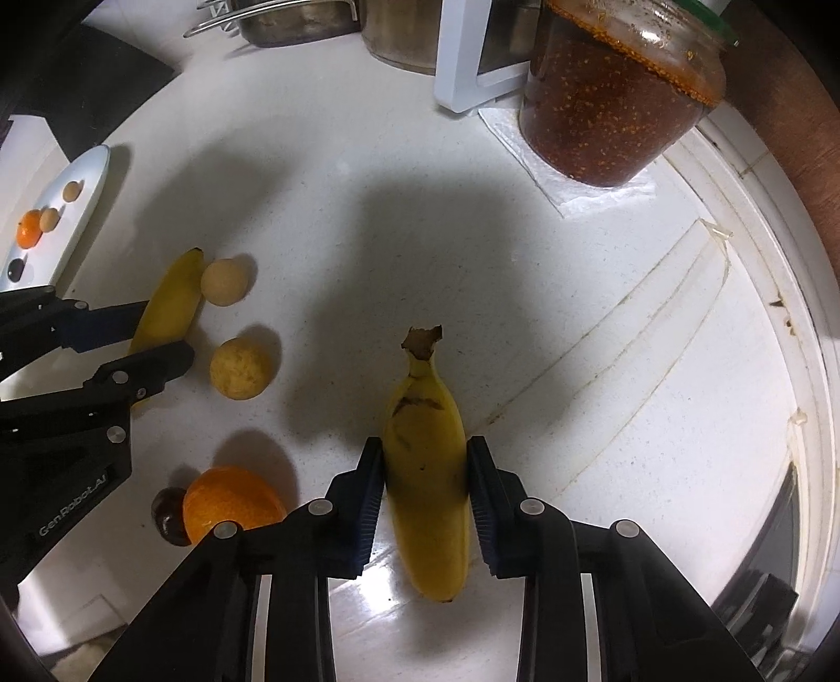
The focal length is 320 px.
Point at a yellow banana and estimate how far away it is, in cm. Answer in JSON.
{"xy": [424, 441], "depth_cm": 10.2}
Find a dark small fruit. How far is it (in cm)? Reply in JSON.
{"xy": [167, 512], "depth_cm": 9.8}
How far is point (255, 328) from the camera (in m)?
0.136
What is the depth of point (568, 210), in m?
0.154
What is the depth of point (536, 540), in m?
0.065
